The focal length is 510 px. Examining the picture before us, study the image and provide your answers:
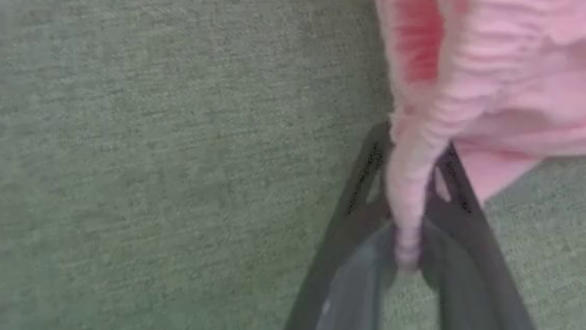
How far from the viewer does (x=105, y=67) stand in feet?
0.387

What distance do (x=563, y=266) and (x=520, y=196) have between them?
0.022m

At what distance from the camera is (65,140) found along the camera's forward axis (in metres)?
0.116

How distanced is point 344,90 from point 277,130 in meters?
0.019

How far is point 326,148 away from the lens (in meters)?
0.122

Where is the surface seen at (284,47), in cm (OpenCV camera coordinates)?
(-0.2, -2.9, 12.3)

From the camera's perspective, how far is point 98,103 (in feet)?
0.384

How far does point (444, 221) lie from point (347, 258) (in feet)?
0.055

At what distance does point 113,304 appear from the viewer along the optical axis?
0.114 metres

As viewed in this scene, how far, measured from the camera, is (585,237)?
12.9 centimetres

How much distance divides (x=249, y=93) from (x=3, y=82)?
0.050m

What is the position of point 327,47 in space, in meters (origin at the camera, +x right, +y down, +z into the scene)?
(0.008, -0.029, 0.124)

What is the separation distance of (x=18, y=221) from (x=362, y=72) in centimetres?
7.9

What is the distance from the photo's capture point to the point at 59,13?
0.118 metres

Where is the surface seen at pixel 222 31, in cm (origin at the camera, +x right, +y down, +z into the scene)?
(-1.7, -3.2, 12.2)

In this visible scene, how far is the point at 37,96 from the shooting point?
0.116 meters

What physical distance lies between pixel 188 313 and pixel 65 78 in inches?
2.23

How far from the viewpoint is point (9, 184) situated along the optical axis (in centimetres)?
11.4
